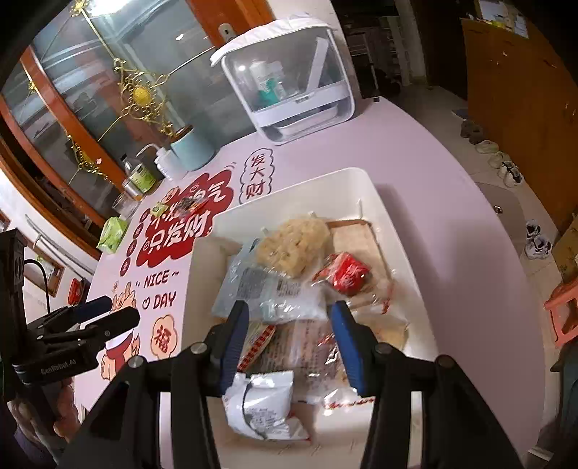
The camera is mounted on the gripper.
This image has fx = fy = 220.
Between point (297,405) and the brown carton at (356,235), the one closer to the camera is point (297,405).
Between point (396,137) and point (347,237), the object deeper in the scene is point (396,137).
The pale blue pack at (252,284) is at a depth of 9.7 inches.
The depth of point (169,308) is 14.3 inches.
